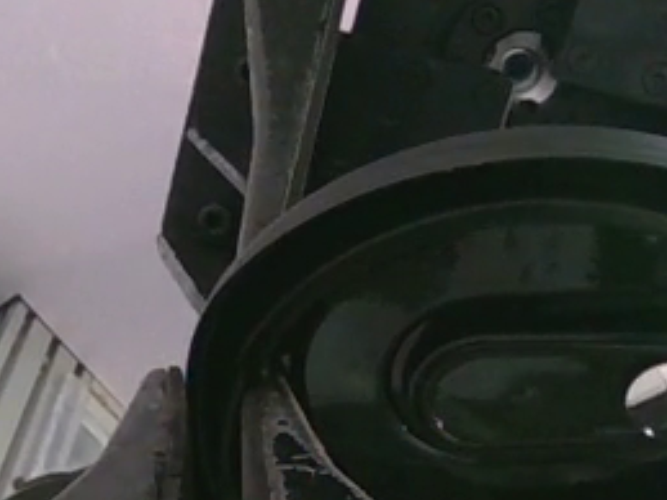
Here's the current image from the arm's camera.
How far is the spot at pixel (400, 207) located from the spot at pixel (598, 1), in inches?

4.0 inches

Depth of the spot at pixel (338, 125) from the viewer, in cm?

22.0 centimetres

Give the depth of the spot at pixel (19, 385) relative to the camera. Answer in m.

0.793 metres

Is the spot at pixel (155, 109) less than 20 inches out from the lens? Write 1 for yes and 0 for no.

0

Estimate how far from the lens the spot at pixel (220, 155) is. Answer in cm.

21.1 centimetres

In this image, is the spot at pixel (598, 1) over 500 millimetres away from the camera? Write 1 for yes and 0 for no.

0

